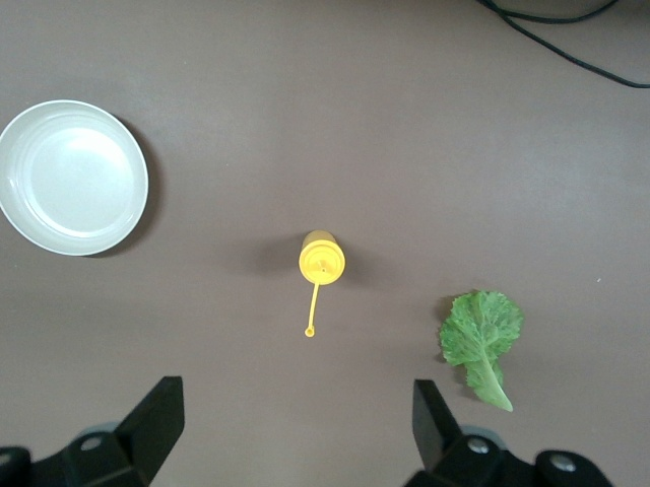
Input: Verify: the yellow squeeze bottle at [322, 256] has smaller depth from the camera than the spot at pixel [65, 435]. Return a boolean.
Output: True
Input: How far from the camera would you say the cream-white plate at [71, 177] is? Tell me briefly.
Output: About 20.6 in from the camera.
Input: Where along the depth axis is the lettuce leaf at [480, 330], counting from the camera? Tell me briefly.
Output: Somewhere near 21.6 in.
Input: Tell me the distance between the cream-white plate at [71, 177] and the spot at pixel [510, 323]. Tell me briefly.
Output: Somewhere around 25.1 in.
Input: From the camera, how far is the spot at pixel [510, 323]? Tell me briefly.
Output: The camera is 21.9 in from the spot at pixel [510, 323].
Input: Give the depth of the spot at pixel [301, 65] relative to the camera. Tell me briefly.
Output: Close to 20.4 in.
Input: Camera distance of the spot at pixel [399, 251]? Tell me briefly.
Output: It's about 21.8 in away.
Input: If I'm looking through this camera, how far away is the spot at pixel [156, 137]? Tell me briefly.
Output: Maybe 20.7 in.
